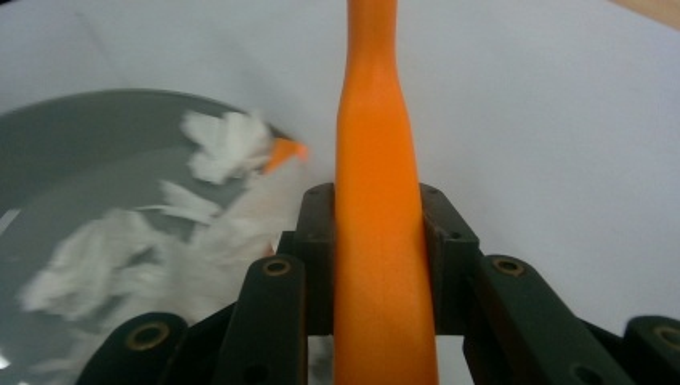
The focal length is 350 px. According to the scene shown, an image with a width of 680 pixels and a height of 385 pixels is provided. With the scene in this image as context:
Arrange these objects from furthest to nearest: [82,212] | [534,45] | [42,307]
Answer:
[534,45] > [82,212] > [42,307]

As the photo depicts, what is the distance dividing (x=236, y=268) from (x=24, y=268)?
98mm

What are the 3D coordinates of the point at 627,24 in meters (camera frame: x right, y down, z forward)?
(0.191, -0.111, 0.230)

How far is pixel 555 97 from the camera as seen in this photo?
0.20 meters

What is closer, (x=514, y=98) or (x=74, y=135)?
(x=74, y=135)

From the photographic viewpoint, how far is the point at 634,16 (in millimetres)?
234

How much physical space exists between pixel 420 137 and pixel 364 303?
0.428ft

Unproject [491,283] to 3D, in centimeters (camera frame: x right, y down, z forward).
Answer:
(2.9, 1.7, 6.6)

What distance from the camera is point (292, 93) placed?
0.678 ft

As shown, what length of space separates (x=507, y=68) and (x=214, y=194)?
0.19m

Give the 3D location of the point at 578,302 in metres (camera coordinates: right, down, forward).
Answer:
(0.100, 0.046, 0.144)

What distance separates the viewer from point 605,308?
0.469 ft

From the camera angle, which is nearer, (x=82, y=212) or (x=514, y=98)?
(x=82, y=212)

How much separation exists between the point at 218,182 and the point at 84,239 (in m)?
0.07

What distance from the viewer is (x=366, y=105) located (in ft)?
0.36

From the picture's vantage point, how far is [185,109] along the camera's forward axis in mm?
191

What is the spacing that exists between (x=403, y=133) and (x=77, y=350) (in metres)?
0.15

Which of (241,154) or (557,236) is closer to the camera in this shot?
(557,236)

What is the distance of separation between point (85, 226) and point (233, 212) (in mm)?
72

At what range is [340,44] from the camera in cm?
22.7

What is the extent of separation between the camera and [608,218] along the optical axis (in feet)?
0.53

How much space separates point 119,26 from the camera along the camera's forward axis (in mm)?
243

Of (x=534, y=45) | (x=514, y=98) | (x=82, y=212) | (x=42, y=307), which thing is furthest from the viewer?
(x=534, y=45)
